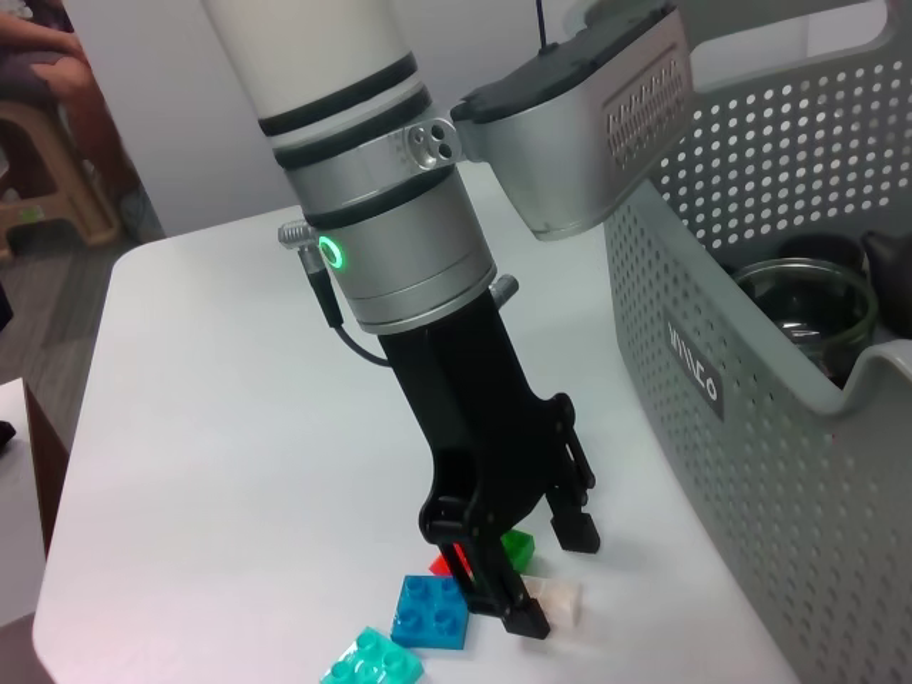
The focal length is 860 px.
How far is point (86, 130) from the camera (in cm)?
232.4
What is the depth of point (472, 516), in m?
0.303
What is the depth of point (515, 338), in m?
0.532
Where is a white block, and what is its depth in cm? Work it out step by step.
Location: (559, 594)
Opposite edges: (548, 618), (553, 580)
Size in pixels = √((553 − 548)² + (618 − 580)²) = 38 px
Real size ≈ 1.7 cm
Depth = focal length × real size ÷ size in pixels = 860 × 1.7 ÷ 38 = 38.5 cm
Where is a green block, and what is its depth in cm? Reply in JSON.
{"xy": [517, 542], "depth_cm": 39.3}
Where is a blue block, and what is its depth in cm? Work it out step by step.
Location: (432, 612)
Opposite edges: (429, 646), (432, 575)
Size in pixels = √((432 − 429)² + (646 − 575)²) = 71 px
Real size ≈ 3.2 cm
Depth = focal length × real size ÷ size in pixels = 860 × 3.2 ÷ 71 = 38.8 cm
